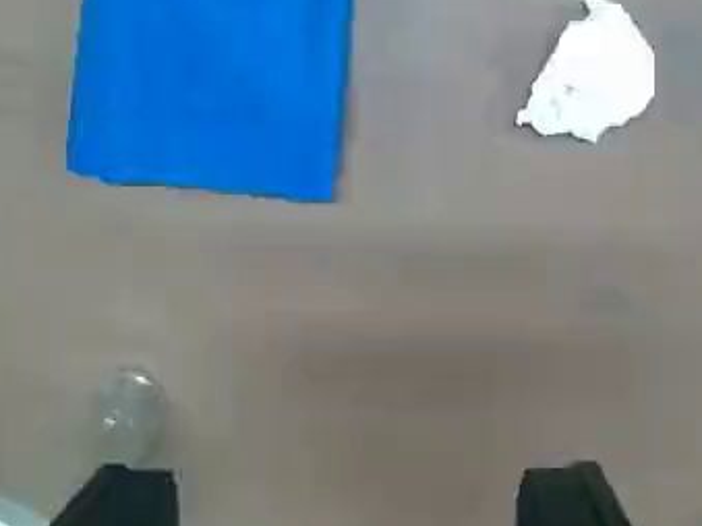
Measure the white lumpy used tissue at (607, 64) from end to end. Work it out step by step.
True size: about 8.7 cm
Edges: (567, 134), (633, 21)
Size in the image = sqrt((633 - 567)^2 + (134 - 21)^2) = 131 px
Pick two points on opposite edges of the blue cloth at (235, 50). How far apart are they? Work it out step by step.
True size: about 18.0 cm
Edges: (80, 35), (346, 62)
Size in the image = sqrt((346 - 80)^2 + (62 - 35)^2) = 267 px
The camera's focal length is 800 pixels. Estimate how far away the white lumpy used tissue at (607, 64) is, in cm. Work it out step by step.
Depth = focal length * true size / size in the image = 800 * 8.7 / 131 = 53.1 cm
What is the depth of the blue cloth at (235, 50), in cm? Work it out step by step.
Depth = focal length * true size / size in the image = 800 * 18.0 / 267 = 53.9 cm
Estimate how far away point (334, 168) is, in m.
0.55
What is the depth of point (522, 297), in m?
0.60
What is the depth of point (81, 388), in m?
0.61
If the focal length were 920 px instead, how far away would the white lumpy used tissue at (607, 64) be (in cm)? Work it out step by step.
Depth = focal length * true size / size in the image = 920 * 8.7 / 131 = 61.1 cm
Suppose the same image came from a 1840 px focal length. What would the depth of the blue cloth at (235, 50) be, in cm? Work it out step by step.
Depth = focal length * true size / size in the image = 1840 * 18.0 / 267 = 124.0 cm
